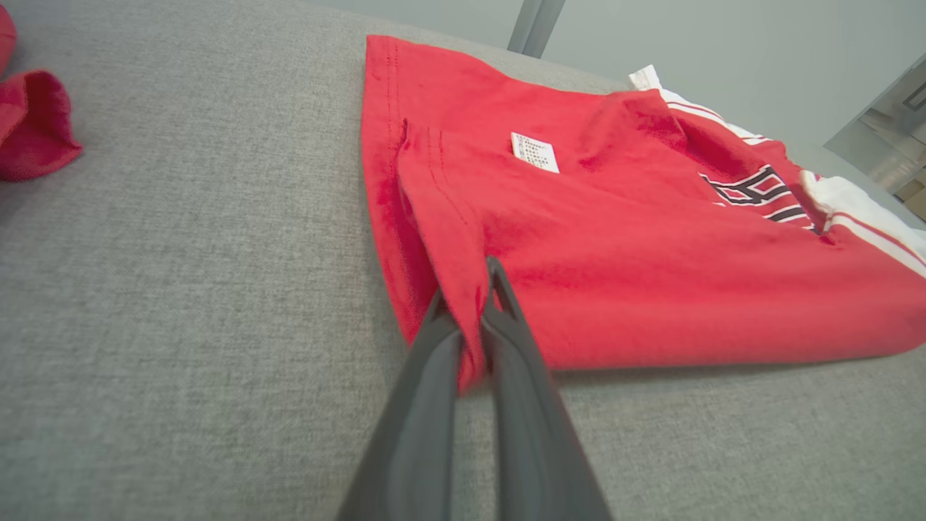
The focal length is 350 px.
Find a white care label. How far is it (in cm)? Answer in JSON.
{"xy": [532, 150], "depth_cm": 19.8}
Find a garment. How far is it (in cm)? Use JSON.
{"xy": [692, 255], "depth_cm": 17.0}
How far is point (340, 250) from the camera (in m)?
0.128
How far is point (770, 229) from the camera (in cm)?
20.0
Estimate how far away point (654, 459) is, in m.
0.117
